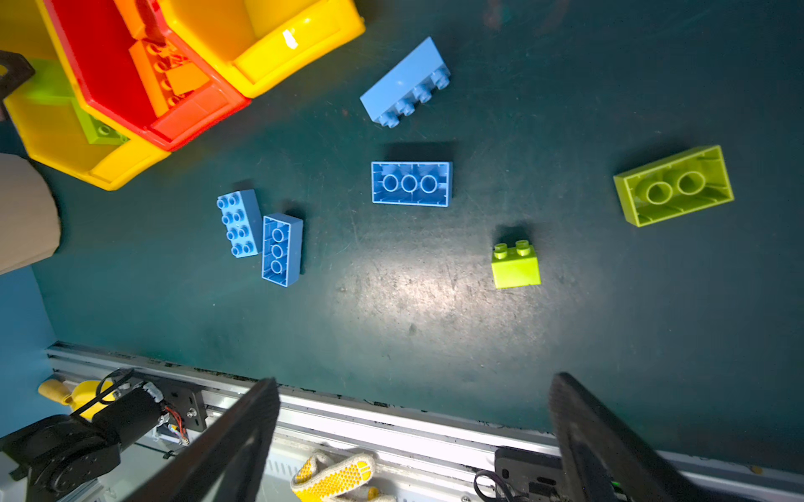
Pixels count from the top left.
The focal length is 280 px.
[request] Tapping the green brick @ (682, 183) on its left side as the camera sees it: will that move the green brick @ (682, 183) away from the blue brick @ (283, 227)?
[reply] yes
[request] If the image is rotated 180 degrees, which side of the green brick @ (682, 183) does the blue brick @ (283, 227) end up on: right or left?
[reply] right
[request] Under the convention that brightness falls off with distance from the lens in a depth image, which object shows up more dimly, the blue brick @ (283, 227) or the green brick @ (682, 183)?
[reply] the blue brick
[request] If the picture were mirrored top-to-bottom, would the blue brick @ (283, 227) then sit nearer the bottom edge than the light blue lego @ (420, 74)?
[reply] no
